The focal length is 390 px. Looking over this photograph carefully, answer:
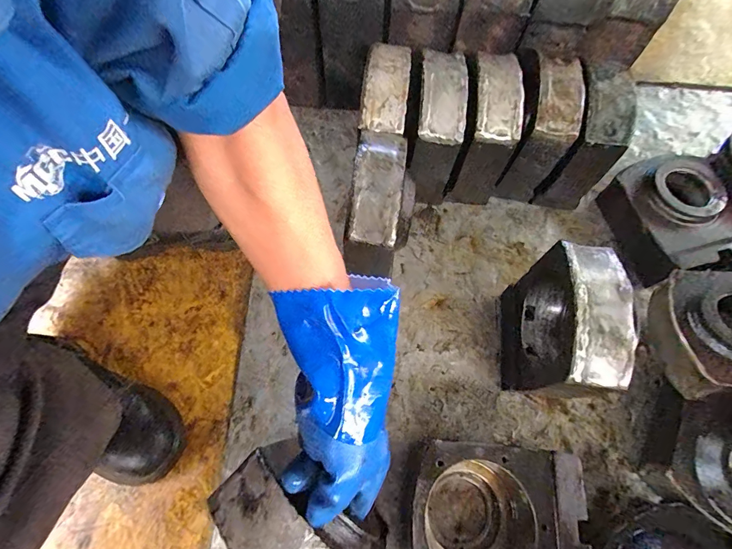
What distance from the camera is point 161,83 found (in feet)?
0.717

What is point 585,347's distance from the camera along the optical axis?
1.258 ft

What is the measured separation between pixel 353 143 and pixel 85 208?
51.4 centimetres

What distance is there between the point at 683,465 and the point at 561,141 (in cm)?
43.5

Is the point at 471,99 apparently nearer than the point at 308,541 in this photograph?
No

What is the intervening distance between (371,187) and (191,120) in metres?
0.219

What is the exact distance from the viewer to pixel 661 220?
58.1 cm

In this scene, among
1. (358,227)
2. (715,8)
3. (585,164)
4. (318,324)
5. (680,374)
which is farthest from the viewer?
(715,8)

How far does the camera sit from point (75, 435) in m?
0.361

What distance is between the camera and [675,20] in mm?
912

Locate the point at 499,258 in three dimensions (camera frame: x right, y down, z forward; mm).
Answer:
(214, -25, 618)

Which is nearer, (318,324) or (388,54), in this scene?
(318,324)

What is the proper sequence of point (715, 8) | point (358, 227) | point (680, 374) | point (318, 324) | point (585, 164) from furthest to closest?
point (715, 8) → point (585, 164) → point (680, 374) → point (358, 227) → point (318, 324)

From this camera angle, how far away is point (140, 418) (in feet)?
1.560

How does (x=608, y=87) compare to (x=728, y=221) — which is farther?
(x=728, y=221)

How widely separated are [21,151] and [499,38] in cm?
57.5

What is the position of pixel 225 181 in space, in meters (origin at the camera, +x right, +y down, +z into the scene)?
(-0.106, -0.071, 0.292)

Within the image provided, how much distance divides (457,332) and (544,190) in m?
0.273

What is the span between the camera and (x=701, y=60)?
80.5cm

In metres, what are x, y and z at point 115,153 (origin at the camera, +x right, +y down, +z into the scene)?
(-0.144, -0.069, 0.221)

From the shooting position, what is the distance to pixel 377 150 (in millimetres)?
465

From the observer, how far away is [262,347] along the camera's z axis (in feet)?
1.804

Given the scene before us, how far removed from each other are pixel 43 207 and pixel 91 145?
4.2 cm
